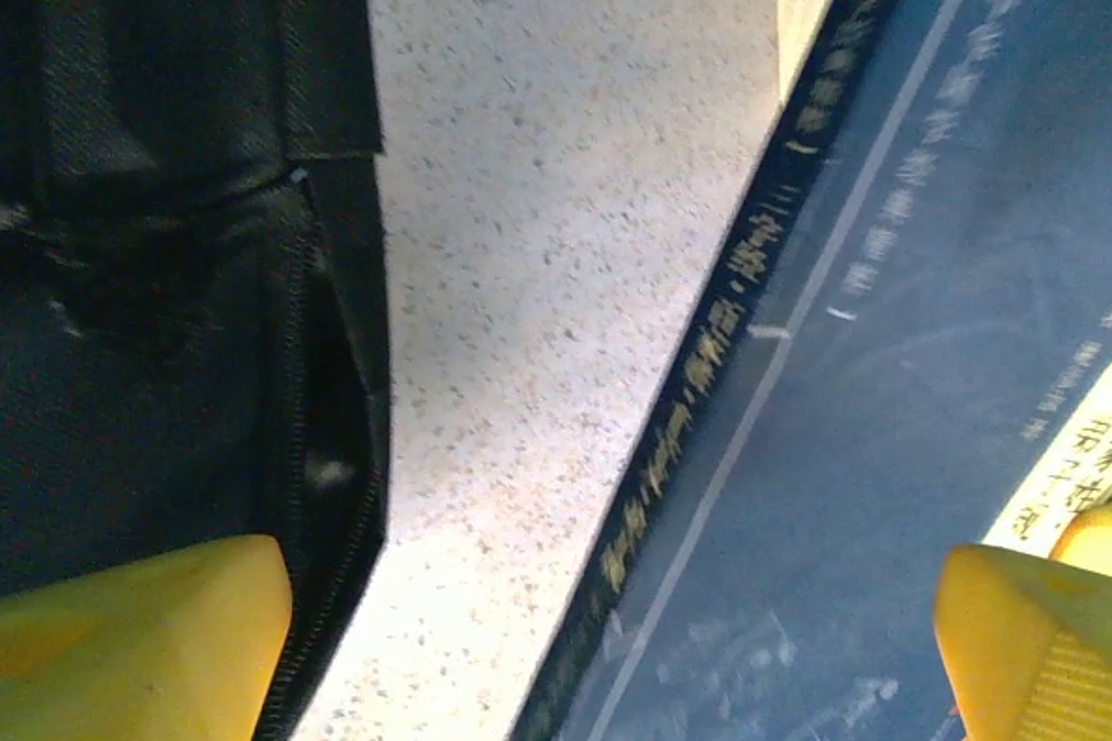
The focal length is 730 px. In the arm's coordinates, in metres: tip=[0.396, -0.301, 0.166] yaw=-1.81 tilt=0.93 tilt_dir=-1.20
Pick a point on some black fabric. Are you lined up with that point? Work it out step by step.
Black fabric: pixel (197, 365)
Going straight down, the gripper lands at: (589, 574)
Gap right in the picture ≈ -0.019 m
Gap up in the picture ≈ 0.024 m
Picture right, in the arm's axes = (cos(yaw), sin(yaw)) = (cos(-1.81), sin(-1.81)) = (-0.237, -0.972)
Picture up, in the arm's axes = (-sin(yaw), cos(yaw)) = (0.972, -0.237)
Move = gap right * picture right + gap up * picture up = -0.019 * (-0.237, -0.972) + 0.024 * (0.972, -0.237) = (0.028, 0.013) m
Goal = tip + move = (0.396, -0.301) + (0.028, 0.013) = (0.424, -0.288) m
Distance to move = sqrt(0.028^2 + 0.013^2) = 0.031 m
Lined up (within 0.02 m)? 0.031 >= 0.02, so no
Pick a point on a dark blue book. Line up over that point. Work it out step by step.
Dark blue book: pixel (938, 347)
Going straight down, the gripper lands at: (589, 574)
Gap right in the picture ≈ 0.043 m
Gap up in the picture ≈ 0.029 m
Picture right, in the arm's axes = (cos(yaw), sin(yaw)) = (cos(-1.81), sin(-1.81)) = (-0.237, -0.972)
Picture up, in the arm's axes = (-sin(yaw), cos(yaw)) = (0.972, -0.237)
Move = gap right * picture right + gap up * picture up = 0.043 * (-0.237, -0.972) + 0.029 * (0.972, -0.237) = (0.018, -0.049) m
Goal = tip + move = (0.396, -0.301) + (0.018, -0.049) = (0.414, -0.350) m
Distance to move = sqrt(0.018^2 + (-0.049)^2) = 0.052 m
Lined up before moving (within 0.02 m)? 0.052 >= 0.02, so no
